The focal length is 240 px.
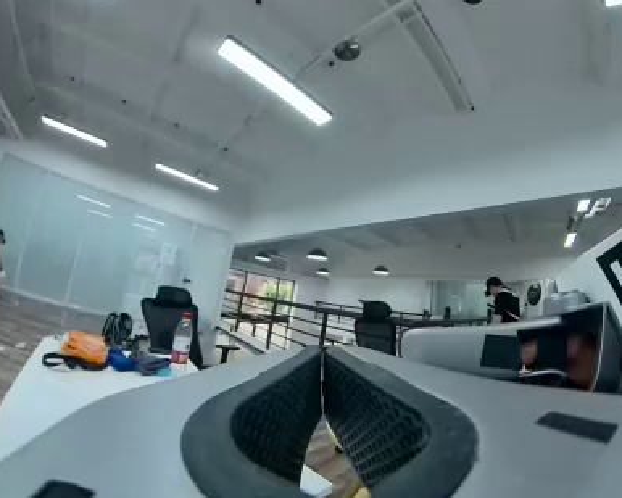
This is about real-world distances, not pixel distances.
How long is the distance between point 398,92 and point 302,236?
109.22 inches

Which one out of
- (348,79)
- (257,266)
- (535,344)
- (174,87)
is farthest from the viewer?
(257,266)

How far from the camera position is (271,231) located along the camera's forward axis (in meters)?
5.018

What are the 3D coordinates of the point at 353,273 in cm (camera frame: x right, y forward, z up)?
(102.4, 579.8, -59.0)

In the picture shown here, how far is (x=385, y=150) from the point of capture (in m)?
3.235

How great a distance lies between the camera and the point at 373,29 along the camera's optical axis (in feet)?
6.369

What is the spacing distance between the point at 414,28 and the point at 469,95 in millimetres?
1167

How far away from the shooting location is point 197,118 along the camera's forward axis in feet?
13.026

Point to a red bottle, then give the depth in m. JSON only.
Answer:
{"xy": [182, 340], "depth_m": 0.869}

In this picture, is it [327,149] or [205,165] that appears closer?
[327,149]

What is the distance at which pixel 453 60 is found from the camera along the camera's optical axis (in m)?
1.940

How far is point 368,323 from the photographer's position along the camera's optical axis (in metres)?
1.927

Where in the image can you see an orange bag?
[82,347]

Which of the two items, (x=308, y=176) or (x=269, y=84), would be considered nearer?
(x=269, y=84)

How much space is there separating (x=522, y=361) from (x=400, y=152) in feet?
11.266

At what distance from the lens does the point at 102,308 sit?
157.38 inches

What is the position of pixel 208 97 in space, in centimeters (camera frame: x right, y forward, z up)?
(-172.0, 343.1, 247.0)

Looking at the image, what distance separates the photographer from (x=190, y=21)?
6.822 feet

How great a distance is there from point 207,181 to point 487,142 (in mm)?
4697
